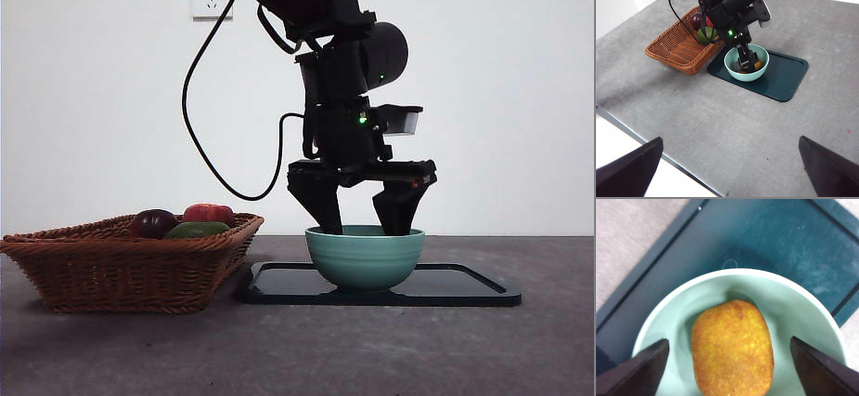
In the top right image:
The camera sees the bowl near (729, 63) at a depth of 51.5 cm.
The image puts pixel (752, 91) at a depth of 50.1 cm.
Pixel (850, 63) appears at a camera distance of 51.7 cm.
